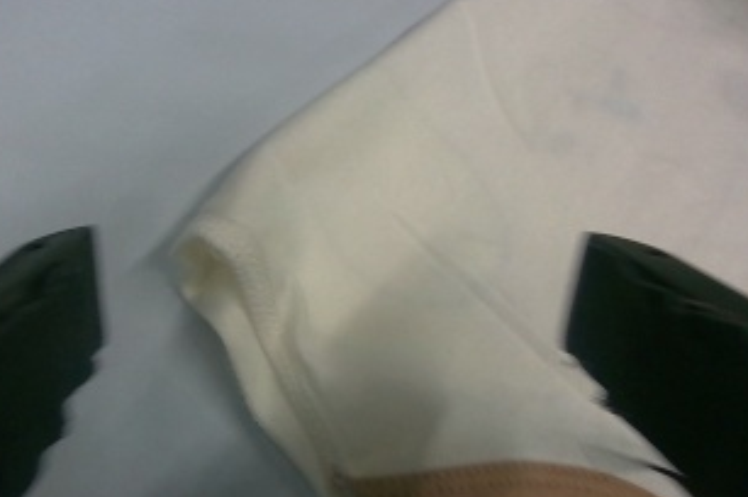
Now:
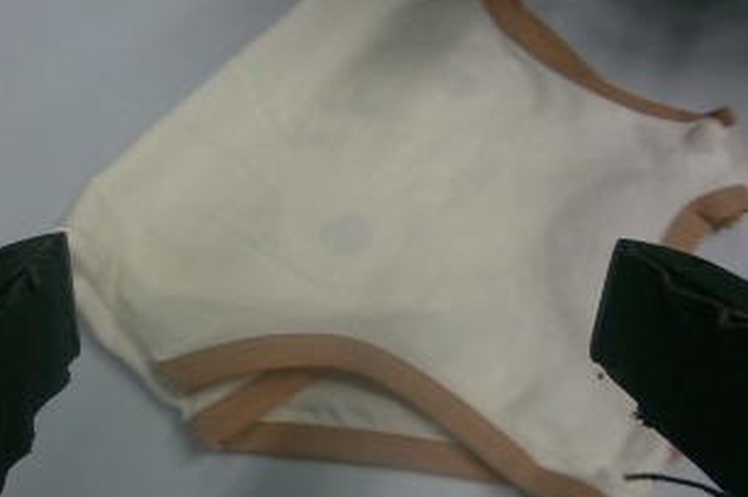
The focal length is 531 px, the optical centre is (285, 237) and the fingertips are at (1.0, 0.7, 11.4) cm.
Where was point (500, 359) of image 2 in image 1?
out of view
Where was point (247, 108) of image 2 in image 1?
[473, 75]
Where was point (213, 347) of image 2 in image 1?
[435, 470]
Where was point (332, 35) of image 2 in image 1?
out of view
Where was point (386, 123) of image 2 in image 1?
[653, 137]
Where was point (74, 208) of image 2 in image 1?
[233, 188]
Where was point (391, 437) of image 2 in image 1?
out of view
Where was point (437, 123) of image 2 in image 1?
[721, 151]
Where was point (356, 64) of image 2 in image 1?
[616, 42]
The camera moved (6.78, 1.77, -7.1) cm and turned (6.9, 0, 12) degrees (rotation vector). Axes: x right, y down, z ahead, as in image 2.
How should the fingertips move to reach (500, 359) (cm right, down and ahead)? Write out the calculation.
Match in image 1: out of view, so can't triangulate
Depth ≈ 19.0 cm
Right of the camera = (x - centre x) × depth / focal length = (500 - 285) × 19.0 / 531 = 7.7 cm
Down from the camera = (y - centre y) × depth / focal length = (359 - 237) × 19.0 / 531 = 4.4 cm
Offset = (right, down, depth) - fingertips = (7.7, 4.4, 19.0) - (1.0, 0.7, 11.4) = (6.7, 3.7, 7.6) cm
Would closing now pinch that exact spot? no
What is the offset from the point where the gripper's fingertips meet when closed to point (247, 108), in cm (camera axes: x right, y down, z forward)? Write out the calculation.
Match in image 1: (473, 75)
Lens distortion: small
With the camera's turn undone = (473, 75) rotated by (-6.9, 0, -12) degrees = (437, 108)
Shift in x = 437 - 247 = 190 px
Pixels from centre = 437 - 285 = 152 px
Depth = (focal length × move right - pixels from centre × move ahead) / shift = (531 × 6.78 - 152 × (-7.1)) / 190 = (3600.18 - (-1079.2)) / 190 = 4679.38 / 190 = 24.6 cm
Right of the camera = (x - centre x) × depth / focal length = (247 - 285) × 24.6 / 531 = -1.8 cm
Down from the camera = (y - centre y) × depth / focal length = (108 - 237) × 24.6 / 531 = -6.0 cm
Offset = (right, down, depth) - fingertips = (-1.8, -6.0, 24.6) - (1.0, 0.7, 11.4) = (-2.8, -6.7, 13.2) cm
Would closing now pinch that exact spot? no
